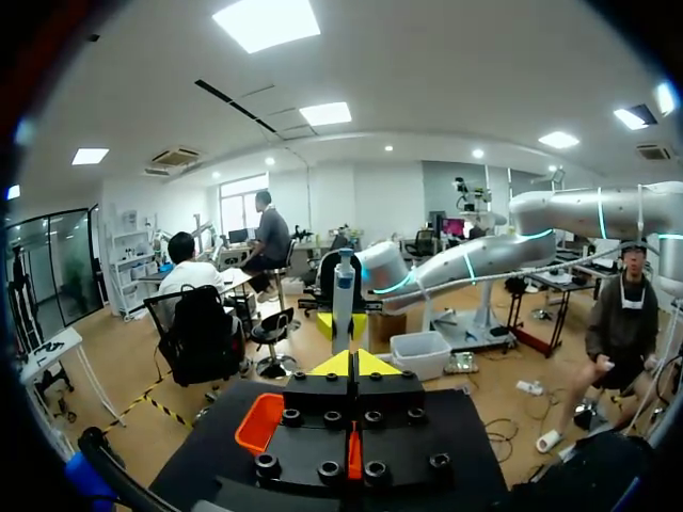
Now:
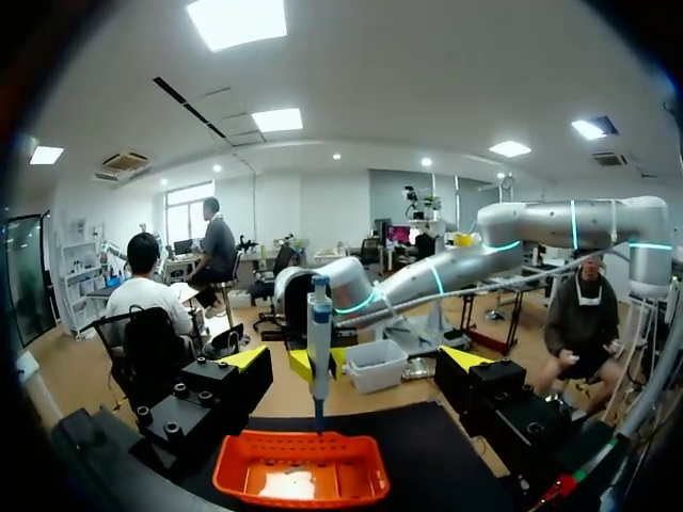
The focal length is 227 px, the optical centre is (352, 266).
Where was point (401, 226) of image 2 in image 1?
[455, 219]
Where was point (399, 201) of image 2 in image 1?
[452, 193]
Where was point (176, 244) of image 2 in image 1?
[231, 233]
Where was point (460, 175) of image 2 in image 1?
[512, 167]
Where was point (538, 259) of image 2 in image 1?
[587, 258]
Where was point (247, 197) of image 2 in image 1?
[301, 189]
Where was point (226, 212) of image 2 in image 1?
[278, 203]
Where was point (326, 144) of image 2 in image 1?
[376, 136]
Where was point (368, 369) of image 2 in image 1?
[411, 359]
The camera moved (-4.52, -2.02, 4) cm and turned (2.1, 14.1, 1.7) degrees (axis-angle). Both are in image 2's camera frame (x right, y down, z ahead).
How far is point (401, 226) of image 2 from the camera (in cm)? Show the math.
Same point in image 1: (455, 219)
Lens distortion: too large to triangulate
Depth by eye ≈ 518.2 cm
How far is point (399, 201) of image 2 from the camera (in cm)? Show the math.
Same point in image 1: (452, 193)
Lens distortion: too large to triangulate
Depth by eye ≈ 522.5 cm
